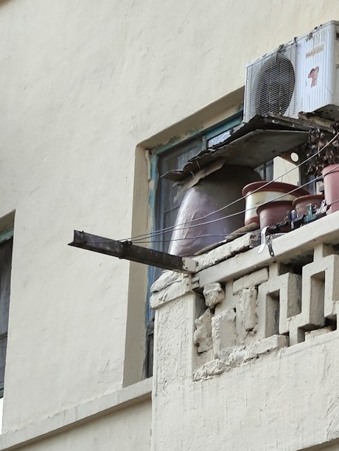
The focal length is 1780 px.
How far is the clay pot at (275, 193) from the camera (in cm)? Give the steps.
Endpoints: (244, 225), (296, 185)
Real span: about 36.0 cm
Span in the image = sqrt((296 - 244)^2 + (225 - 185)^2) = 66 px
Depth = focal length * real span / span in the image = 1780 * 36.0 / 66 = 970.9 cm
